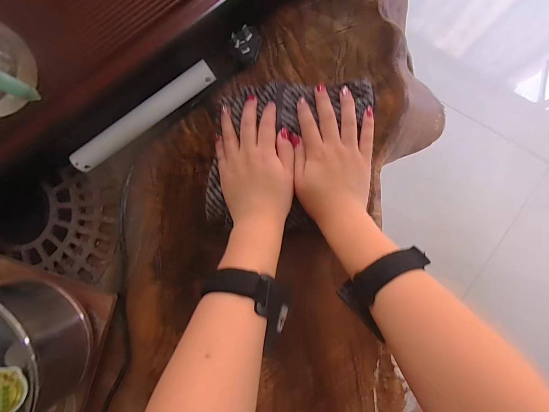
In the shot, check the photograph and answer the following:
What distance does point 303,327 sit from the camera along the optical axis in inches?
13.83

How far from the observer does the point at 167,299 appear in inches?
14.83

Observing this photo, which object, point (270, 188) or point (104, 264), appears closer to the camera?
point (270, 188)

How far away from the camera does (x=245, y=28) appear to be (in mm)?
339

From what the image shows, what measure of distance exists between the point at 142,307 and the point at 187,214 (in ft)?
0.442

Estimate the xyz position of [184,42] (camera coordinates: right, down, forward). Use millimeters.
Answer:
(-101, -185, 346)

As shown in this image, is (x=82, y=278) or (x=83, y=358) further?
(x=82, y=278)

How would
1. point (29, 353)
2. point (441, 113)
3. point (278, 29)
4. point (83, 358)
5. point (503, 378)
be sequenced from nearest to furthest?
point (503, 378)
point (29, 353)
point (83, 358)
point (278, 29)
point (441, 113)

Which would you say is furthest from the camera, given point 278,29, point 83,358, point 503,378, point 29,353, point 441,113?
point 441,113

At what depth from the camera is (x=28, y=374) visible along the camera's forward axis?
0.855 ft

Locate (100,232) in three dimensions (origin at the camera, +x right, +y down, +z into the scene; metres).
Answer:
(-0.226, 0.035, 0.389)

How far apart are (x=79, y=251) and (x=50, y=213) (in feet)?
0.205

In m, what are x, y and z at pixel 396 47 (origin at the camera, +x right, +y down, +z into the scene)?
(0.151, -0.195, 0.357)

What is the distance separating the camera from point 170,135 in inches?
15.15

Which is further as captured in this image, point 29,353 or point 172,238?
point 172,238

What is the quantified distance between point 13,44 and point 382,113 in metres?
0.405

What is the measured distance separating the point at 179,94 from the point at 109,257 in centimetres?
22.7

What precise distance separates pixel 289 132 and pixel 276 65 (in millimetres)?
100

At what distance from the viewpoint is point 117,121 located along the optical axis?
14.55 inches

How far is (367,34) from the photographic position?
35.7 centimetres

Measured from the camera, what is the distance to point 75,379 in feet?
1.076

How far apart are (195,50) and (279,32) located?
10.6 cm

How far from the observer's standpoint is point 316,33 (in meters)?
0.366
